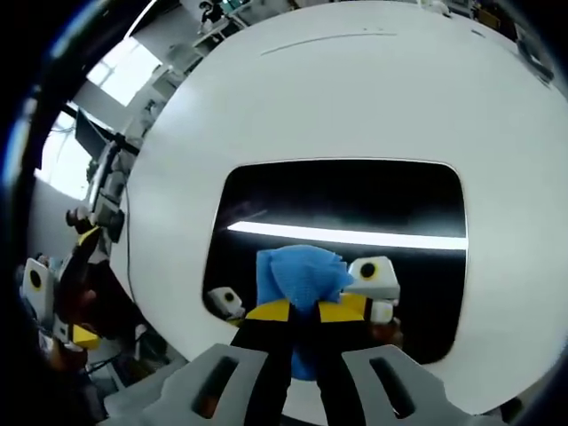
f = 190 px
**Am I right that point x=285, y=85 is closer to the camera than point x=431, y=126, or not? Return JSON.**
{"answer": false}

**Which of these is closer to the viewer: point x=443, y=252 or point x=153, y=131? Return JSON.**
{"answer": "point x=443, y=252"}

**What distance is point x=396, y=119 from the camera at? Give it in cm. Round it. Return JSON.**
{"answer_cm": 15}

